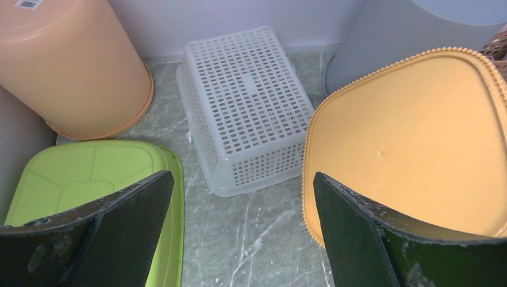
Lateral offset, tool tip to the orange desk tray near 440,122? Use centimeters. 17.5 right
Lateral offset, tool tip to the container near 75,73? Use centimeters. 27.6 left
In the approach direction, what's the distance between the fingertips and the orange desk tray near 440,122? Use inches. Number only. 3.3
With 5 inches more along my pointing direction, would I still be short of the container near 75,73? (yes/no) Yes
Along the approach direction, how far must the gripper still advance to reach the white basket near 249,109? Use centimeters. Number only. 27.0
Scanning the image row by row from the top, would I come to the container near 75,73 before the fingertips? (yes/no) Yes
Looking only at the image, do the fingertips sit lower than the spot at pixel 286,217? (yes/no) No
